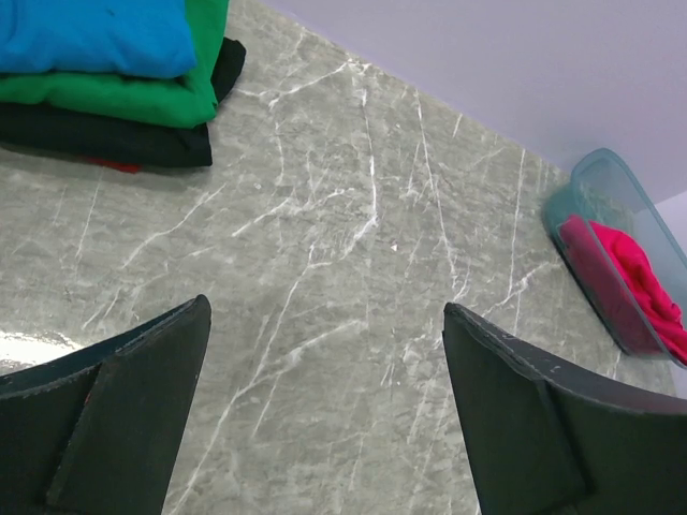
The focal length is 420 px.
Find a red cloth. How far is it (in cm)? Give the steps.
Location: (593, 263)
Edges: (598, 308), (652, 274)
Span in pixels = sqrt((652 - 598)^2 + (308 - 274)^2) = 64 px
Actual span: about 9.1 cm
Depth = focal length * actual span / span in pixels = 420 * 9.1 / 64 = 59.7 cm
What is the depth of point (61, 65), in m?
0.289
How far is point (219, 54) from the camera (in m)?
0.426
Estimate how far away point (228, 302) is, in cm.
38.5
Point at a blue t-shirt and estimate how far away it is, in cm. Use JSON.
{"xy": [140, 38], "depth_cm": 30.5}
